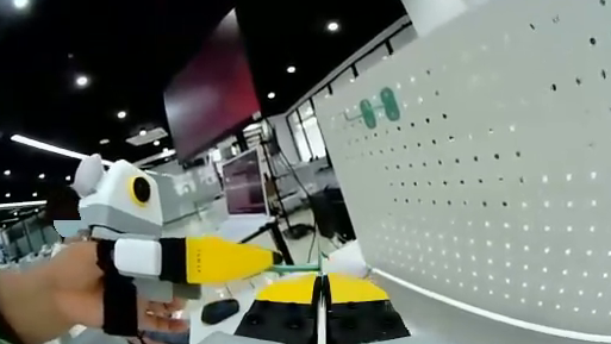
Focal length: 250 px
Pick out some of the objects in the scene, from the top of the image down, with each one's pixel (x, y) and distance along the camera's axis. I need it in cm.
large red display screen: [214, 93]; 73.9 cm
laptop: [243, 179]; 88.9 cm
black computer mouse: [214, 312]; 44.4 cm

